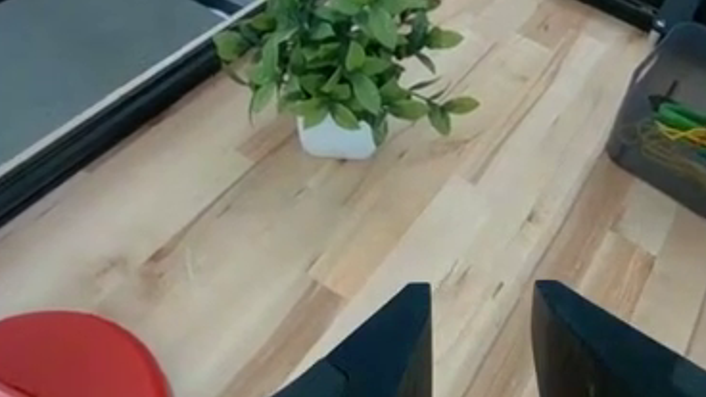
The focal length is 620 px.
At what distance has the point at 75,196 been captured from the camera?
1.569ft

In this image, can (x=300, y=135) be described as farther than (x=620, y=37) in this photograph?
No

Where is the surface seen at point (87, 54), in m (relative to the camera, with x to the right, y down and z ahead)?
(-0.733, -0.402, 1.839)

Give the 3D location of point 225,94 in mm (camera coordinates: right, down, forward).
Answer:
(-108, -89, 555)

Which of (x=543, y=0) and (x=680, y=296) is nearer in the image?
(x=680, y=296)

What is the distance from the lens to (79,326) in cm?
38.8

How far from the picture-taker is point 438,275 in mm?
454

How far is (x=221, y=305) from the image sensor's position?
1.412 ft

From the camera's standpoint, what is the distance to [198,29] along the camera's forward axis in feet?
6.383

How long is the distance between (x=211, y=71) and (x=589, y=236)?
0.355 metres

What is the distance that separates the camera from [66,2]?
6.473 feet

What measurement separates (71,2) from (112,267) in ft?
5.869

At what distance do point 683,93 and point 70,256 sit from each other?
0.566m

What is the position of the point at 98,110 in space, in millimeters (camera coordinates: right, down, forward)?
(-196, -69, 514)

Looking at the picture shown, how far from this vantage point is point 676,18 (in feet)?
2.073

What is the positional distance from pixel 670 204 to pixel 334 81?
0.319m

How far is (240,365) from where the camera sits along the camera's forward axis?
40.5 cm

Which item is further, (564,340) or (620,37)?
(620,37)

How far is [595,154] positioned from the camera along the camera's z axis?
1.778 ft

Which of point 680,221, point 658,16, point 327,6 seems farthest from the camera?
point 658,16

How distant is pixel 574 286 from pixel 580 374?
40.2cm

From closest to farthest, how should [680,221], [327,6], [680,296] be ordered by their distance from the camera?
[327,6] < [680,296] < [680,221]

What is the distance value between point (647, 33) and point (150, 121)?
527mm
